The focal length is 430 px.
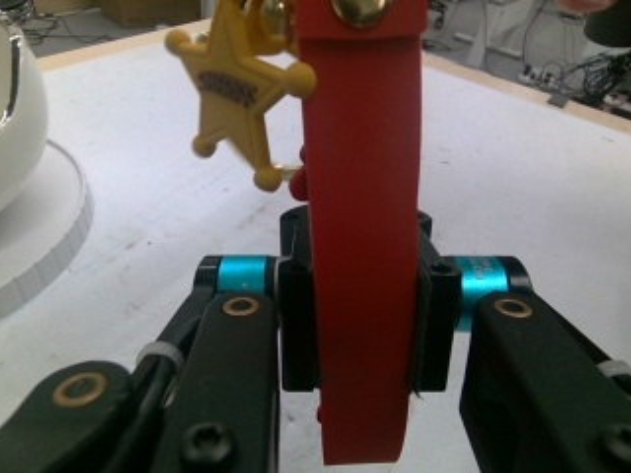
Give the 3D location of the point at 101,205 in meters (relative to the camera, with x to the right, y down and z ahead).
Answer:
(-0.119, -0.017, 0.237)

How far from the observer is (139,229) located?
0.746 ft

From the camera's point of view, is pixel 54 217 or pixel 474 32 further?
pixel 474 32

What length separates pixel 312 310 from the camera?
84 millimetres

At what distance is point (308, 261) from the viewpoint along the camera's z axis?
86mm

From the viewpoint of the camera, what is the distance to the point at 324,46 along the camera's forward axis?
6.6 cm

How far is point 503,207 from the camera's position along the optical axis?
29.8cm

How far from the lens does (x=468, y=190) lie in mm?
308

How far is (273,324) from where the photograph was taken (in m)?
0.071

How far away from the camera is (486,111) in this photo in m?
0.429

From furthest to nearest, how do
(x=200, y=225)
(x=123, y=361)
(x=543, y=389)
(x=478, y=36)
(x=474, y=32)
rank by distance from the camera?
(x=474, y=32)
(x=478, y=36)
(x=200, y=225)
(x=123, y=361)
(x=543, y=389)

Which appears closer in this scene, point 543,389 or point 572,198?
point 543,389

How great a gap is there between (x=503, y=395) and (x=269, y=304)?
4.0 cm

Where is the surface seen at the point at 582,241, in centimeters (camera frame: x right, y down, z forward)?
(17.6, 0.3, 28.2)

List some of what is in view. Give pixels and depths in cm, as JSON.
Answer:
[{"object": "red strap", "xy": [359, 245], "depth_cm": 7.7}]

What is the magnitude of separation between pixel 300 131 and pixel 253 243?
139mm

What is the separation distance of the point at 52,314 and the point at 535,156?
370mm

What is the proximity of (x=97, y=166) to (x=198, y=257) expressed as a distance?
103 millimetres
